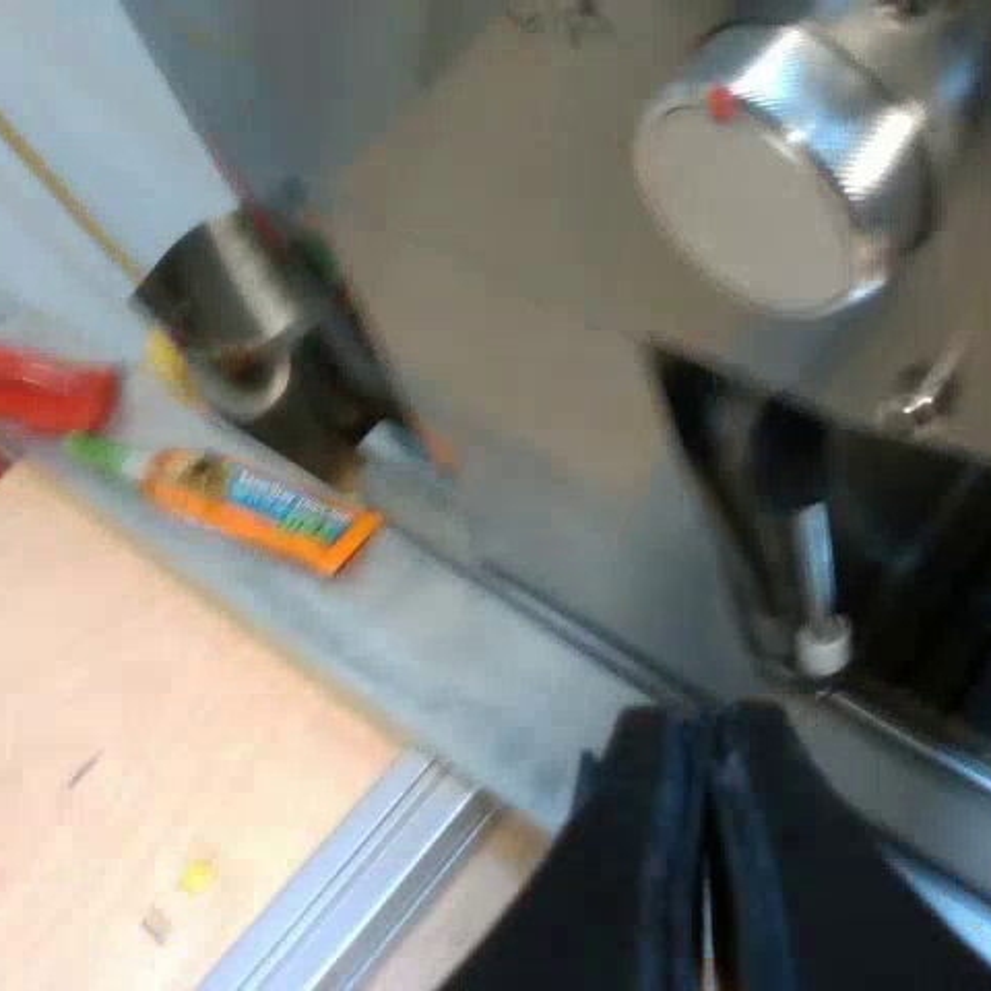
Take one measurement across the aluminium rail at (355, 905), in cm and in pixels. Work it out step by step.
Real size ≈ 3.5 cm
Opposite edges: (306, 861), (392, 938)
Size in the image = √((392 − 306)² + (938 − 861)²) = 115 px
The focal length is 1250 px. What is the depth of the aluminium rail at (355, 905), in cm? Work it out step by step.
Distance = focal length × real size ÷ size in the image = 1250 × 3.5 ÷ 115 = 38.0 cm
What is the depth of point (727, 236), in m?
0.173
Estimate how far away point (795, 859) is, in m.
0.087
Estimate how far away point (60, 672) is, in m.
0.463
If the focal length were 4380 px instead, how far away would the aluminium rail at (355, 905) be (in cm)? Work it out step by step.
Distance = focal length × real size ÷ size in the image = 4380 × 3.5 ÷ 115 = 133.3 cm
